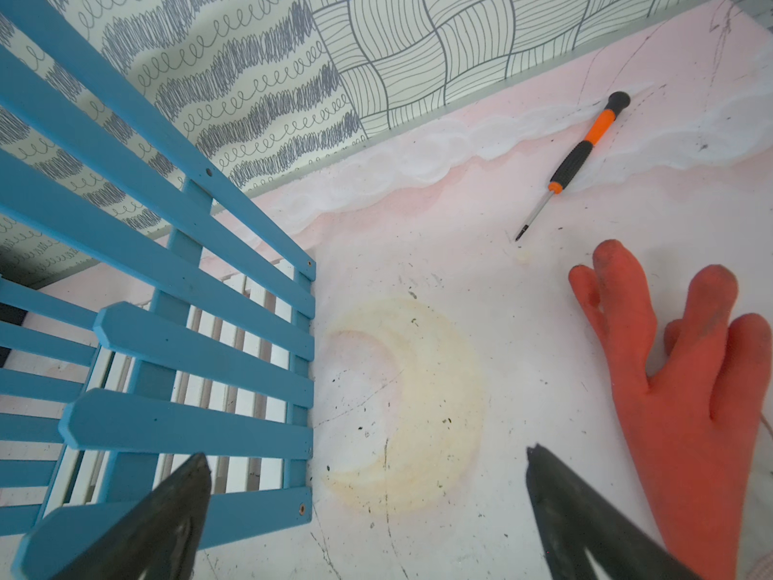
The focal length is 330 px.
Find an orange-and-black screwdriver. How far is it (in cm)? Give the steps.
Position in the image: (618, 101)
Endpoints: (514, 238), (624, 92)
Apparent size = √((624 - 514)² + (238 - 92)²) = 183 px
True size ≈ 14.1 cm
Distance from the camera = focal length · true size / apparent size = 330 · 14.1 / 183 = 25.4 cm
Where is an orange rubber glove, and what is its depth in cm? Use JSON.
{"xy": [689, 412], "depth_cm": 16.0}
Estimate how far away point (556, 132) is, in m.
0.290
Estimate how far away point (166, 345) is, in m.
0.164
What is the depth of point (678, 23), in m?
0.287
